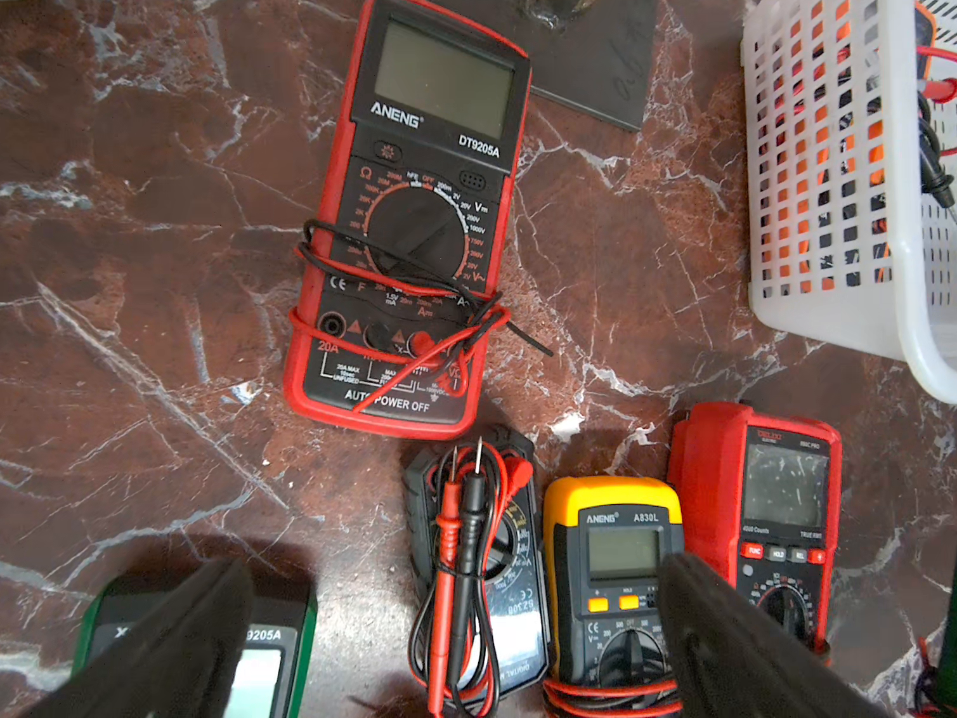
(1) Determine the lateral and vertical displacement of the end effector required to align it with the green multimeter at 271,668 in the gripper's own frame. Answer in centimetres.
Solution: It's 7.5cm to the left and 10.8cm down.
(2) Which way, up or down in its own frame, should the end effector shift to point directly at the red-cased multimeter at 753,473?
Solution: You'd move down.
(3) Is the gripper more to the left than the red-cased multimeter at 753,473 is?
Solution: yep
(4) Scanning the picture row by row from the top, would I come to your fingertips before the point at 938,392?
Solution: Nope.
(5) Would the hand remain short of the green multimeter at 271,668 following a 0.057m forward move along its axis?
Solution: nope
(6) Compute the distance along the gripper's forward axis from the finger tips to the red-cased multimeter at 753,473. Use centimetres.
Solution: About 10.7cm, forward only.
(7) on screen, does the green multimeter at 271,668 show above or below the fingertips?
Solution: In the image, the green multimeter at 271,668 is below the fingertips.
